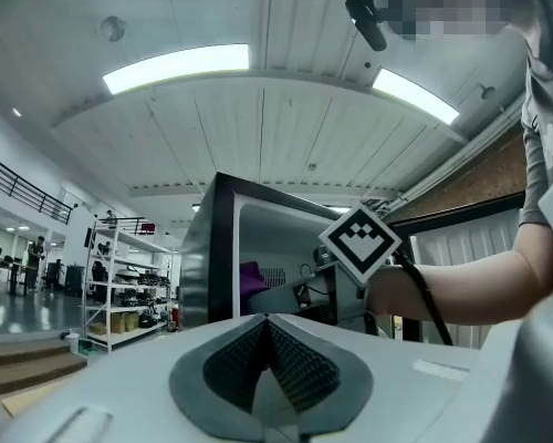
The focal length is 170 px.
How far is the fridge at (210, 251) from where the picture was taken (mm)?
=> From the viewpoint of this photo, the fridge at (210, 251) is 139 mm away.
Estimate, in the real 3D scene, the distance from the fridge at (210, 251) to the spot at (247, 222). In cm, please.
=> The fridge at (210, 251) and the spot at (247, 222) sit about 9.5 cm from each other.
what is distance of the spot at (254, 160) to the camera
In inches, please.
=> From the viewpoint of this photo, the spot at (254, 160) is 97.0 in away.
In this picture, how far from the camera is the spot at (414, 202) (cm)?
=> Looking through the camera, the spot at (414, 202) is about 290.8 cm away.
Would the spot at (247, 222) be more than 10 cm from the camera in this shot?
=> Yes
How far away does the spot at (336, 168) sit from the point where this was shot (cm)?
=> In this image, the depth of the spot at (336, 168) is roughly 276.8 cm.
